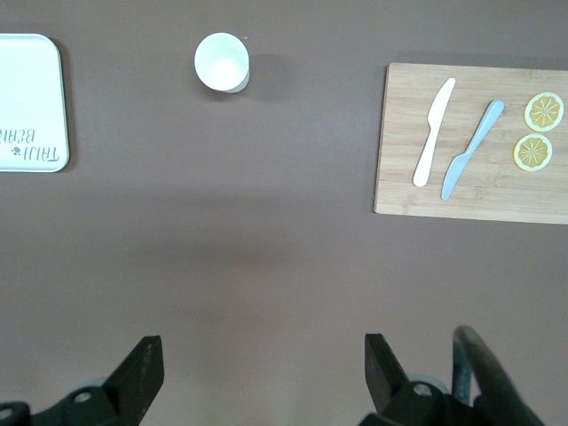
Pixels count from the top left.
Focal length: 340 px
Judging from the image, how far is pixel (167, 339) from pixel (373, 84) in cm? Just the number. 57.6
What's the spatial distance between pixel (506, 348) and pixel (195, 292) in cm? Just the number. 56.9
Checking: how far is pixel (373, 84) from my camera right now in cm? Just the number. 54.9
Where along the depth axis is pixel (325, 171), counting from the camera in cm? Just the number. 57.4
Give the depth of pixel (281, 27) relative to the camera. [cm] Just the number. 54.1
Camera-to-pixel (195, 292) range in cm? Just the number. 61.8
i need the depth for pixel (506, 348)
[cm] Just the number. 61.3
